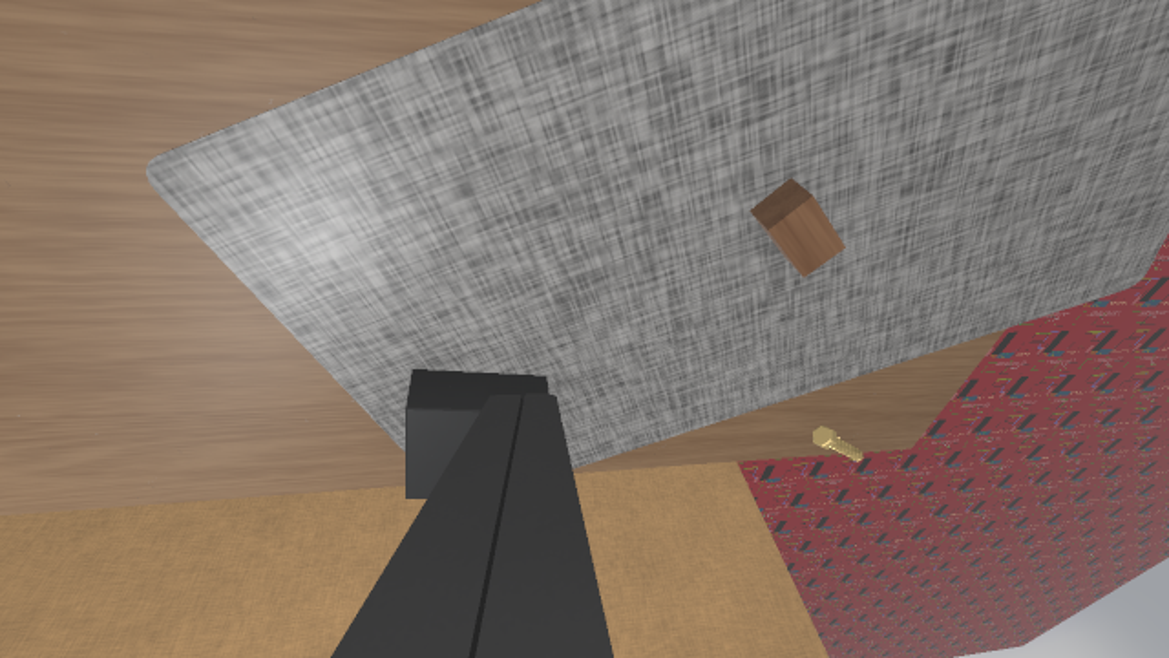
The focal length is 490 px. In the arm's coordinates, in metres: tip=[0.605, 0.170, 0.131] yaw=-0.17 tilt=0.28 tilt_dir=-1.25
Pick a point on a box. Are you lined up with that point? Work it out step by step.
Box: at (450, 417)
Where the gripper would land: (503, 142)
Offset right in the image: about -0.045 m
Offset up in the image: about -0.137 m
Image right, in the arm's axes = (cos(yaw), sin(yaw)) = (cos(-0.17), sin(-0.17)) = (0.986, -0.169)
Image up, in the arm's axes = (-sin(yaw), cos(yaw)) = (0.169, 0.986)
Move = offset right * image right + offset up * image up = -0.045 * (0.986, -0.169) + (-0.137) * (0.169, 0.986) = (-0.068, -0.127) m
Target = tip + move = (0.605, 0.170) + (-0.068, -0.127) = (0.537, 0.043) m
Length of the move = sqrt((-0.068)^2 + (-0.127)^2) = 0.144 m
Lined up (within 0.02 m)? 0.144 >= 0.02, so no
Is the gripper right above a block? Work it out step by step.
Block: at (799, 227)
Where the gripper would land: (503, 142)
Offset right in the image: about 0.139 m
Offset up in the image: about -0.040 m
Image right, in the arm's axes = (cos(yaw), sin(yaw)) = (cos(-0.17), sin(-0.17)) = (0.986, -0.169)
Image up, in the arm's axes = (-sin(yaw), cos(yaw)) = (0.169, 0.986)
Move = offset right * image right + offset up * image up = 0.139 * (0.986, -0.169) + (-0.040) * (0.169, 0.986) = (0.130, -0.063) m
Target = tip + move = (0.605, 0.170) + (0.130, -0.063) = (0.735, 0.107) m
Length of the move = sqrt(0.130^2 + (-0.063)^2) = 0.144 m
Lined up (within 0.02 m)? 0.144 >= 0.02, so no
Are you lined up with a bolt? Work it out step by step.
Bolt: at (830, 439)
Where the gripper would land: (503, 142)
Offset right in the image: about 0.225 m
Offset up in the image: about -0.230 m
Image right, in the arm's axes = (cos(yaw), sin(yaw)) = (cos(-0.17), sin(-0.17)) = (0.986, -0.169)
Image up, in the arm's axes = (-sin(yaw), cos(yaw)) = (0.169, 0.986)
Move = offset right * image right + offset up * image up = 0.225 * (0.986, -0.169) + (-0.230) * (0.169, 0.986) = (0.183, -0.265) m
Target = tip + move = (0.605, 0.170) + (0.183, -0.265) = (0.788, -0.095) m
Length of the move = sqrt(0.183^2 + (-0.265)^2) = 0.322 m
Lined up (within 0.02 m)? 0.322 >= 0.02, so no
